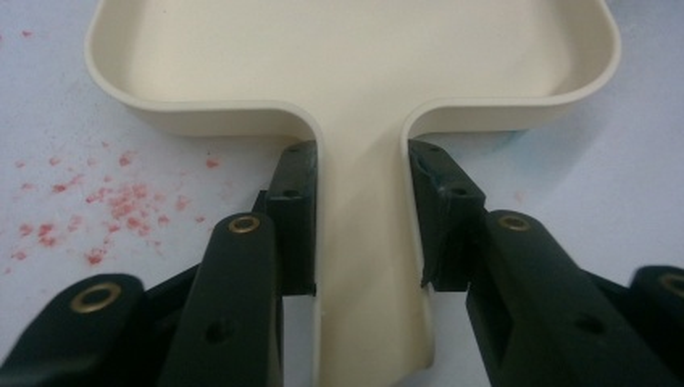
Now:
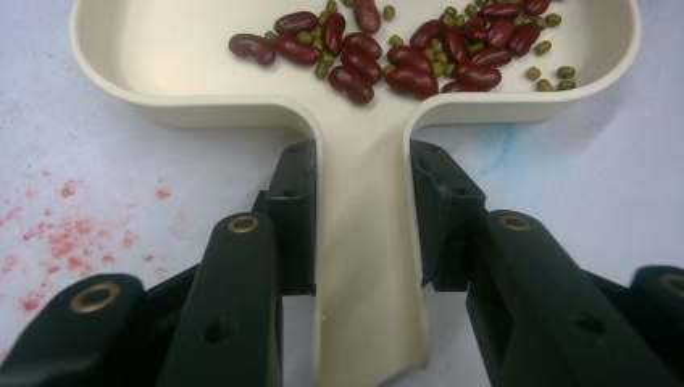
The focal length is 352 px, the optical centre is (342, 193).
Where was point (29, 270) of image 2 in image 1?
[92, 229]
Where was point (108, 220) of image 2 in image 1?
[163, 186]
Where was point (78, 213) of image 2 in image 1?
[134, 180]
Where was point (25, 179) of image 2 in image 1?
[85, 150]
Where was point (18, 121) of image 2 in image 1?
[78, 99]
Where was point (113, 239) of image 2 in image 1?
[167, 202]
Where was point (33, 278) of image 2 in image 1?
[95, 236]
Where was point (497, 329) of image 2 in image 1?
on the gripper
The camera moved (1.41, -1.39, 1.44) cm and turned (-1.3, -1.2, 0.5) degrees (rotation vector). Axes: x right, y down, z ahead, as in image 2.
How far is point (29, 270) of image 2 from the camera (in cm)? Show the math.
In image 1: (92, 229)
Lens distortion: small
Without the rotation = (92, 229) rotated by (1.3, 1.2, -0.5) degrees = (104, 223)
Disparity in x = 104 - 29 = 75 px
Pixels from centre = 104 - 342 = -238 px
Depth = (focal length · move right - pixels from centre · move ahead) / disparity = (352 · 1.41 - (-238) · 1.44) / 75 = (496.32 - (-342.72)) / 75 = 839.04 / 75 = 11.2 cm
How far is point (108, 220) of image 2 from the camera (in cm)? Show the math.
In image 1: (163, 186)
Lens distortion: small
Without the rotation = (163, 186) rotated by (1.3, 1.2, -0.5) degrees = (172, 180)
Disparity in x = 172 - 108 = 64 px
Pixels from centre = 172 - 342 = -170 px
Depth = (focal length · move right - pixels from centre · move ahead) / disparity = (352 · 1.41 - (-170) · 1.44) / 64 = (496.32 - (-244.8)) / 64 = 741.12 / 64 = 11.6 cm
